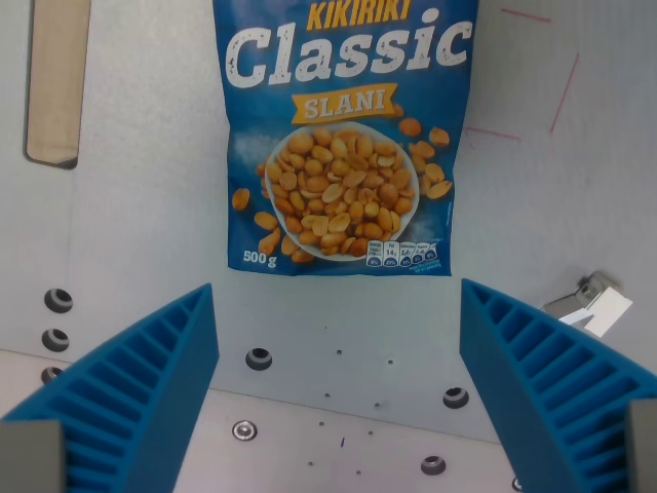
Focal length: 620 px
Find the pale grey tabletop and give the pixel.
=> <144, 206>
Give me the range from the camera to the point at <373, 380>.
=> 43.4 centimetres
distance from camera to the point at <433, 423>?
=> 44.8 centimetres
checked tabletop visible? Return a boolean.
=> false
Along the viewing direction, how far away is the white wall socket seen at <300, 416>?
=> I don't see the white wall socket anywhere in the frame.
